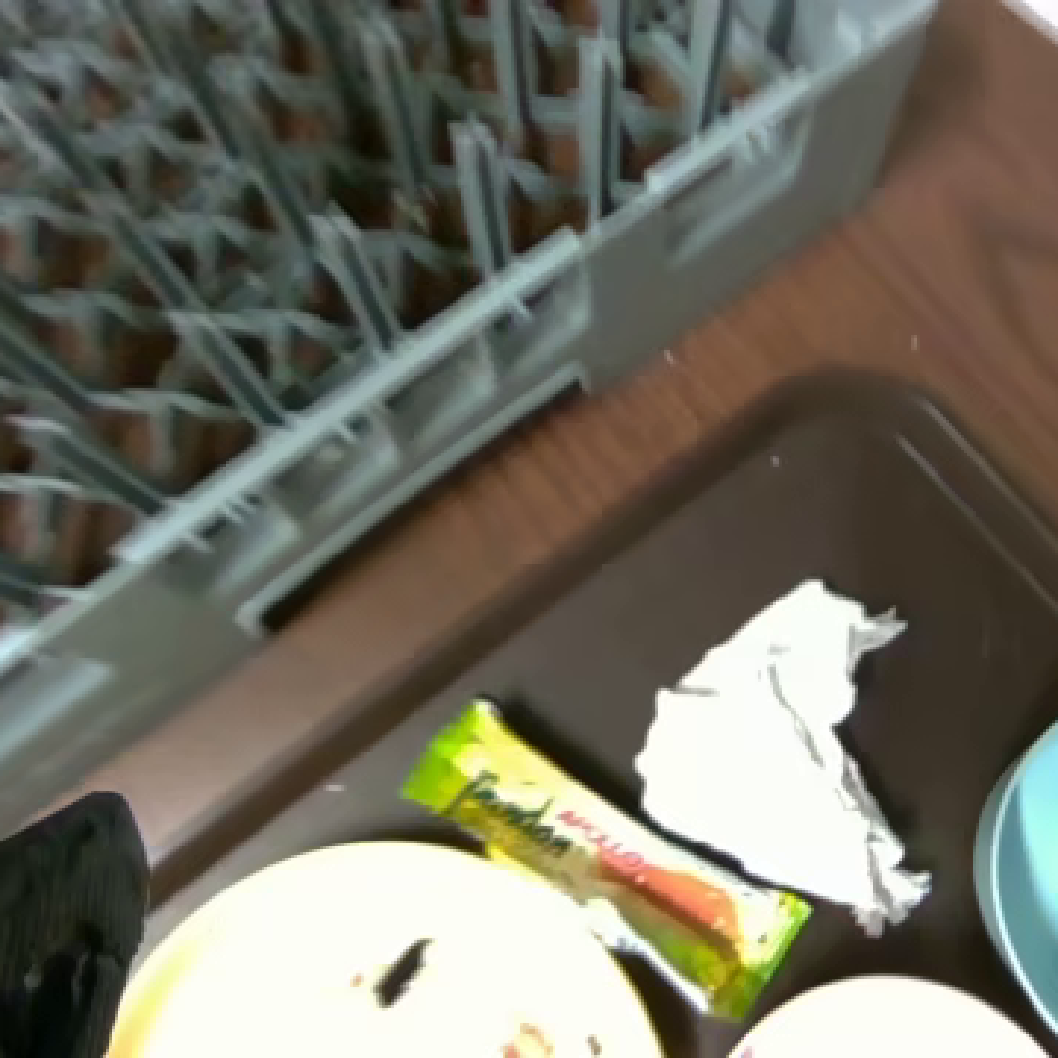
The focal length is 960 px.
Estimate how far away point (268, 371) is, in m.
0.37
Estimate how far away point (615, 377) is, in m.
0.38
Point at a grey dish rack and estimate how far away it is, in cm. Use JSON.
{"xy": [142, 265], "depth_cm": 37.5}
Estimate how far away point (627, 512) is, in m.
0.36
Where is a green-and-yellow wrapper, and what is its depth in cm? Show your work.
Pixel: (709, 921)
Opposite edges: (435, 742), (775, 968)
Span in the image = sqrt((775 - 435)**2 + (968 - 742)**2) = 408 px
Physical span ~ 13.7 cm
Depth = focal length * physical span / span in the image = 960 * 13.7 / 408 = 32.2 cm
